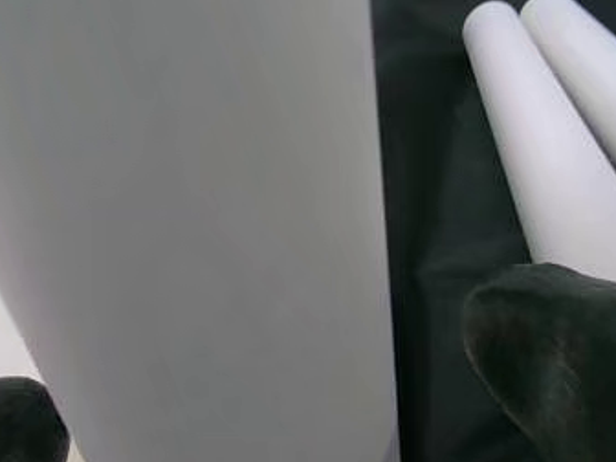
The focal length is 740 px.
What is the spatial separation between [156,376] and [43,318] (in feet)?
0.036

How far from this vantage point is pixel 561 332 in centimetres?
8.5

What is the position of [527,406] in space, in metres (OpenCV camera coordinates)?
(0.026, 0.021, 0.092)

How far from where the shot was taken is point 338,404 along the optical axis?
7.1cm

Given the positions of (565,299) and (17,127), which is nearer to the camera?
(17,127)

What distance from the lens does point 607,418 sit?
0.076 metres

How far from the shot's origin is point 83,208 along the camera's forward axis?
54 mm

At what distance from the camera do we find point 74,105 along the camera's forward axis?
0.166 ft

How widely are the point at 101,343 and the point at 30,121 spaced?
0.065 feet

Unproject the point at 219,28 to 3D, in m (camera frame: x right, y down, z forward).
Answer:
(-0.006, -0.014, 0.051)

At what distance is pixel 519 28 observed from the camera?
0.388 meters

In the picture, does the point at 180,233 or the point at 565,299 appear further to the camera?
the point at 565,299

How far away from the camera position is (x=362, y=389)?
0.241 ft

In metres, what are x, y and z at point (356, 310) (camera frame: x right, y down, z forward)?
(0.004, 0.007, 0.068)

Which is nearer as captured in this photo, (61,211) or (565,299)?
(61,211)

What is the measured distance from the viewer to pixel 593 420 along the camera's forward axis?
0.078 m

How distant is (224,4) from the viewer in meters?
0.051

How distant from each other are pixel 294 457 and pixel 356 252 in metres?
0.021
